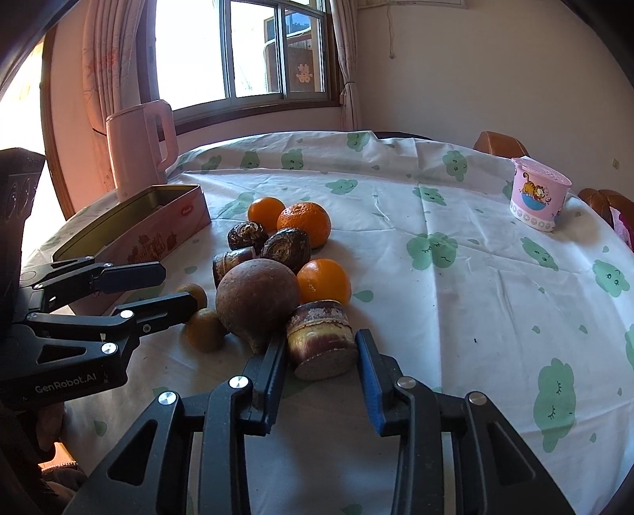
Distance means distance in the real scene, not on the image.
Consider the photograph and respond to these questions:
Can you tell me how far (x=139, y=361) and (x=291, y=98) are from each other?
2.043 metres

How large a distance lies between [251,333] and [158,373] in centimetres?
7.6

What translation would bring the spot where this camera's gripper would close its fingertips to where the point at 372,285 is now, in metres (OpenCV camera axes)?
(0.037, -0.027, 0.041)

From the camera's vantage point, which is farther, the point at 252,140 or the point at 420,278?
the point at 252,140

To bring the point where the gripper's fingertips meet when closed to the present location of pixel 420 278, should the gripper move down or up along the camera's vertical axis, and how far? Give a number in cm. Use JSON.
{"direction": "up", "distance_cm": 3.3}

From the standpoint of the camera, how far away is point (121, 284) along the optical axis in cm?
12.4

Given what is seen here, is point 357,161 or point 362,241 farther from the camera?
point 357,161

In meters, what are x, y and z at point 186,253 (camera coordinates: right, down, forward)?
(-0.133, -0.019, 0.216)

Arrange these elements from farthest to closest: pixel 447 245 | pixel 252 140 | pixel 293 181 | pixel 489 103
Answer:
pixel 489 103 → pixel 252 140 → pixel 293 181 → pixel 447 245

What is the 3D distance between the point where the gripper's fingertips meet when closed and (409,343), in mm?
51

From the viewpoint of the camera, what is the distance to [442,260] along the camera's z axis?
7.31 inches

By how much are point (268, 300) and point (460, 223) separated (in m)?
0.233

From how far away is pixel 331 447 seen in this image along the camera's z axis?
0.294 ft

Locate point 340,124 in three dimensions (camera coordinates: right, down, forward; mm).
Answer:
(207, -1444, 2054)

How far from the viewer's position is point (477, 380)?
0.105m

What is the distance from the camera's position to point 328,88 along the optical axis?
1789 millimetres

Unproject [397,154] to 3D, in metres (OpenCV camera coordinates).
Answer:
(0.128, -0.195, 0.352)

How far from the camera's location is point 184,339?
5.46 inches

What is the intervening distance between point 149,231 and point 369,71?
2636 mm

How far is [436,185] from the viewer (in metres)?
0.334

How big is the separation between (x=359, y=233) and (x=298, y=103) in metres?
1.858

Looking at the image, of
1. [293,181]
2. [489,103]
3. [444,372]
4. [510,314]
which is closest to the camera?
[444,372]

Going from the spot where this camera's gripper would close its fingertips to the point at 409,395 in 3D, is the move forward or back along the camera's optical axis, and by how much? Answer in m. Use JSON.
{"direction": "back", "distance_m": 0.063}

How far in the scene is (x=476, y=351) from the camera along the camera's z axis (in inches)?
4.72

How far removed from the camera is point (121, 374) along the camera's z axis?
71 millimetres

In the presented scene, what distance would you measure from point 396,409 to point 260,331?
0.072 meters

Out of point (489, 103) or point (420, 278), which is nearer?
point (420, 278)
